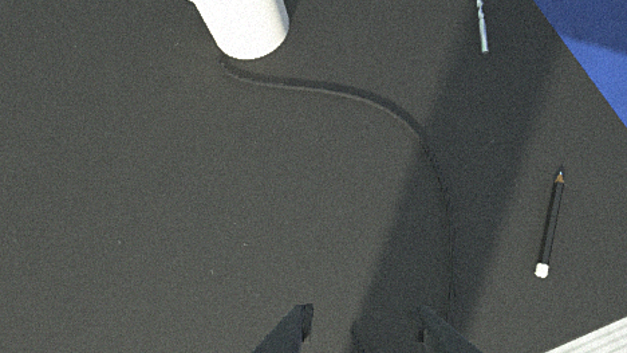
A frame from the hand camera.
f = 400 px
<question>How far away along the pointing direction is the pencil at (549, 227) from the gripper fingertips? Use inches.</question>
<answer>Approximately 6.4 in</answer>
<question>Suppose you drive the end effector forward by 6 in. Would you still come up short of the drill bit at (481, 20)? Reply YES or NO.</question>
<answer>YES</answer>
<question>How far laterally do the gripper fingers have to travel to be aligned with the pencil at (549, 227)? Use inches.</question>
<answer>Right: 6.1 in</answer>
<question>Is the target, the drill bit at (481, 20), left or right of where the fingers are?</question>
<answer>Right</answer>
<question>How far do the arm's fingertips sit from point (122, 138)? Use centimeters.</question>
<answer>Approximately 33.9 cm</answer>
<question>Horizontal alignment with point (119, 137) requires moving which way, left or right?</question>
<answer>Left</answer>
